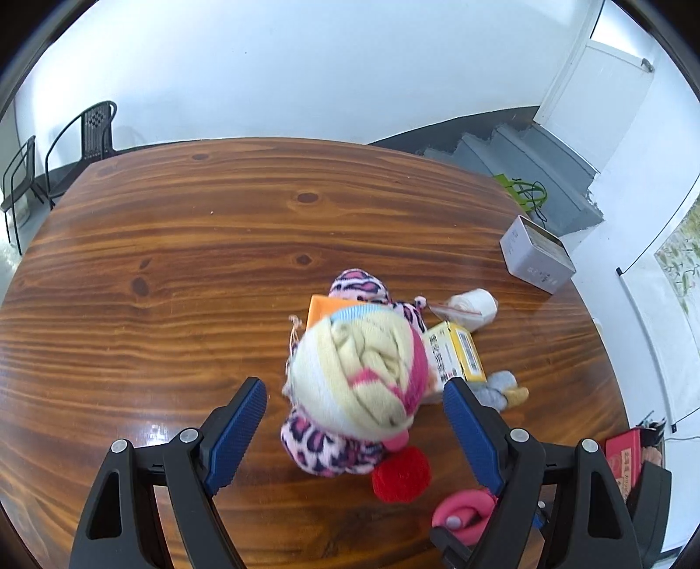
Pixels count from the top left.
Input: What's the depth to pixel (425, 333)? In mm, please. Roughly is fine. Don't use digits.
Output: one hundred eighty-eight millimetres
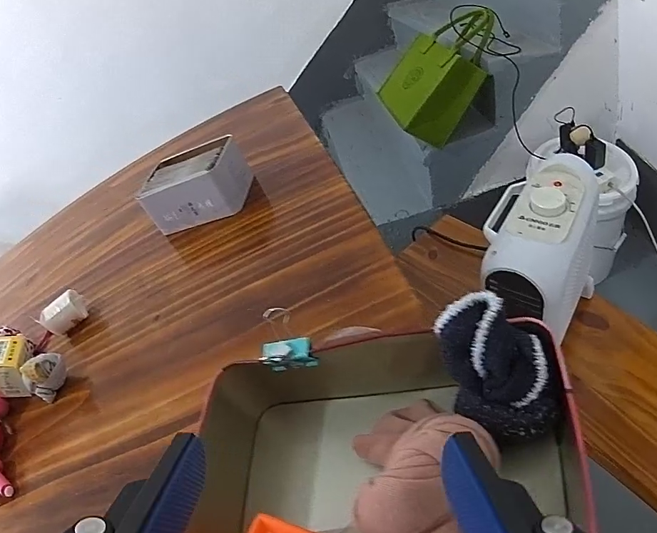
Input: What's the depth to pixel (492, 100)? In mm, please. Roughly is fine. Don't use digits.
Output: one thousand thirty-five millimetres
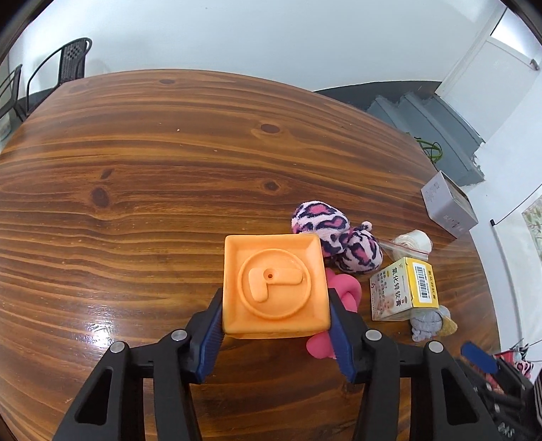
Input: What's the depth to pixel (440, 236)? In mm, please. Roughly is fine. Don't use digits.
Output: two hundred eighty-nine millimetres
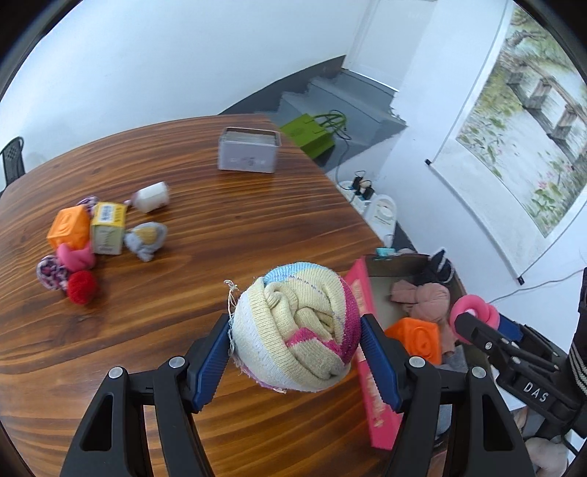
Input: What's the depth to pixel (318, 83)? In mm, please. Roughly is fine. Don't use digits.
Output: one thousand four hundred forty-one millimetres
